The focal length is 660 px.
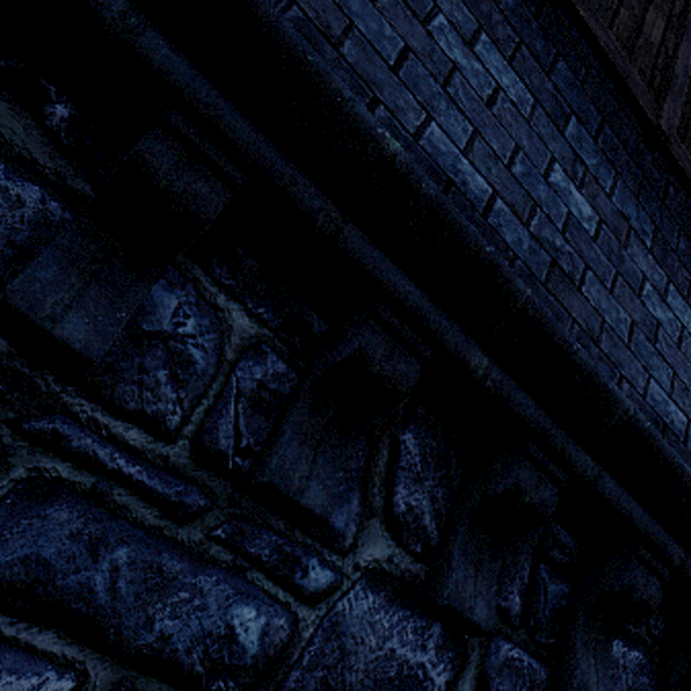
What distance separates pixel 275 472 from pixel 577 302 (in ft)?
5.99

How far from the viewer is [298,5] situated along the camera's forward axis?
2.61m

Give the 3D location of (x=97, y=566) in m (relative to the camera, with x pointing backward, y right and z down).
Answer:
(-2.16, -0.79, 0.72)

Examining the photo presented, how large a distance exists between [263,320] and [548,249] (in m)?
1.48

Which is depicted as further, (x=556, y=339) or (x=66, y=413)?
(x=556, y=339)

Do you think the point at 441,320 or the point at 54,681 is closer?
the point at 54,681

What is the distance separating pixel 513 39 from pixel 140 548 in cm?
303

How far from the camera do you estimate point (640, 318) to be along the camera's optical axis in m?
3.63

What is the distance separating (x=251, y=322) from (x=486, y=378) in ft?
3.39

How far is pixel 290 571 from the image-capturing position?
254cm

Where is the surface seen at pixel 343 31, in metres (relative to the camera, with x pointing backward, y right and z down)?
(-2.72, 0.01, -1.24)

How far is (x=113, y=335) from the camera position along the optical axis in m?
2.20

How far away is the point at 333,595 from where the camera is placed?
262cm

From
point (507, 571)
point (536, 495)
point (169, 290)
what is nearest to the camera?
point (169, 290)

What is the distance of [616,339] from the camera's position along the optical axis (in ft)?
11.2

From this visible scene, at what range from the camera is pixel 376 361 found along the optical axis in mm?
2578

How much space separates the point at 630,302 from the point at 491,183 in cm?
119

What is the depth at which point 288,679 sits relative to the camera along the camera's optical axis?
7.95ft

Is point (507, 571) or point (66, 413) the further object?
point (507, 571)

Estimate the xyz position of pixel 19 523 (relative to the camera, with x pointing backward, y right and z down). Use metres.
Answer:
(-2.08, -0.98, 0.55)

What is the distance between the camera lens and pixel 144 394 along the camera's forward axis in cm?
240

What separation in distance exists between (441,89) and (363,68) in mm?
454

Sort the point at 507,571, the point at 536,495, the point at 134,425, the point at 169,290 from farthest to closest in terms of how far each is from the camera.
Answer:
the point at 507,571, the point at 536,495, the point at 169,290, the point at 134,425
